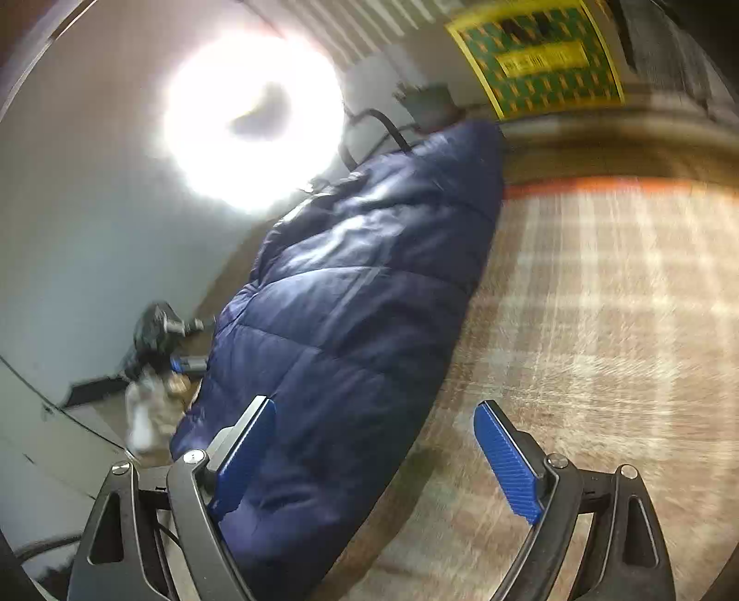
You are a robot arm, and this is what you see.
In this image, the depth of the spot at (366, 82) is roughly 63 cm.
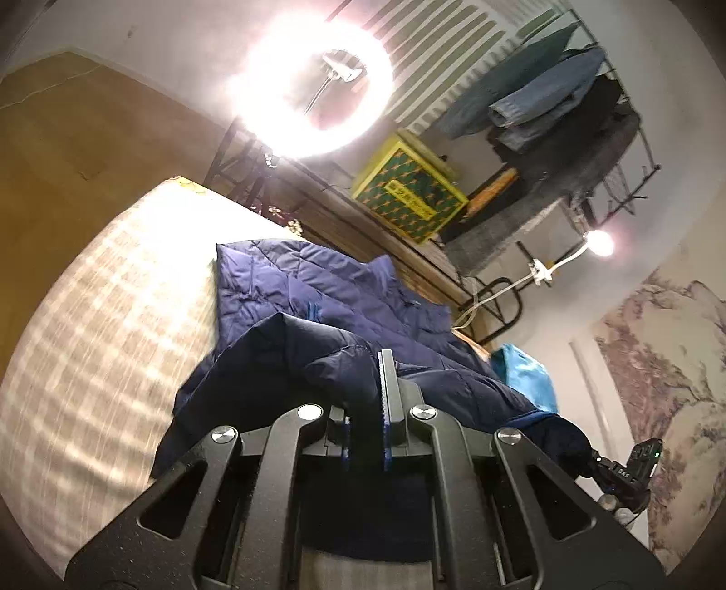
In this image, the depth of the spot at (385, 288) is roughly 50 cm.
